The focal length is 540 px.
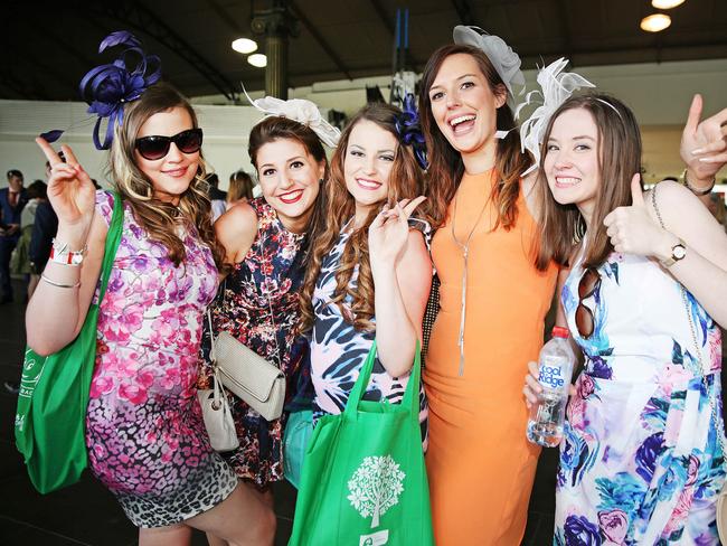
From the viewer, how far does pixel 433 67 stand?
2193 mm

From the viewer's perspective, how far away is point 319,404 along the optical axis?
1903 millimetres

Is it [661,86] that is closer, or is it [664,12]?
[664,12]

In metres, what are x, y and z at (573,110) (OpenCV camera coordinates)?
(0.68, -0.52, 1.73)

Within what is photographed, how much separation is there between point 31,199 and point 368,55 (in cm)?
732

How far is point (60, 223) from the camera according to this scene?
1.52 metres

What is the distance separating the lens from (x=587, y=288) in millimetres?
1656

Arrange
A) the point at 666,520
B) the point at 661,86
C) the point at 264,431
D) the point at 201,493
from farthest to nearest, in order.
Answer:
1. the point at 661,86
2. the point at 264,431
3. the point at 201,493
4. the point at 666,520

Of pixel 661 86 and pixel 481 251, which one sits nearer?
pixel 481 251

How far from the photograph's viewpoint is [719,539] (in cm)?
143

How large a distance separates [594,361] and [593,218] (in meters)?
0.44

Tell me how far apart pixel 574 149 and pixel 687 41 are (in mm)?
10868

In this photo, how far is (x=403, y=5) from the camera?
387 inches

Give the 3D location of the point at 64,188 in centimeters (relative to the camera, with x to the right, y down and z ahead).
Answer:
(-86, -24, 155)

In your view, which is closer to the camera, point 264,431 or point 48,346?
point 48,346

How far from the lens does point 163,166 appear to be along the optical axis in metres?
1.85

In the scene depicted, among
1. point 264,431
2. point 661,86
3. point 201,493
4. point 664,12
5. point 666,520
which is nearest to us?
point 666,520

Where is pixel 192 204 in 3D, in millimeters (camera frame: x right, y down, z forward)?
(-635, -256, 1997)

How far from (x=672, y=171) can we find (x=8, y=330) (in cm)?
1683

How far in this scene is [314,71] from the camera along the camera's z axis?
12898mm

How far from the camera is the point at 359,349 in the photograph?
70.6 inches

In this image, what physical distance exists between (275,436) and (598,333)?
4.38 ft

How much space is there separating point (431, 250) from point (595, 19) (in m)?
9.57
